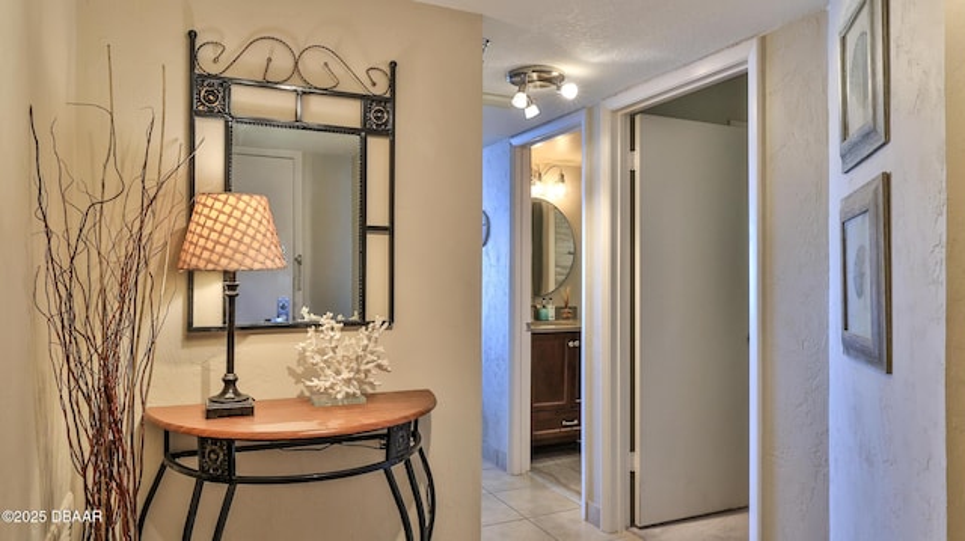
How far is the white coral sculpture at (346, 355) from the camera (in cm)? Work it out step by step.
Endpoints: (289, 369), (391, 369)
Actual size ≈ 31.9 cm
Apparent size = 391 - 289 = 102 px
Focal length ≈ 640 px
Distance from the camera = focal length · actual size / apparent size = 640 · 31.9 / 102 = 200.2 cm
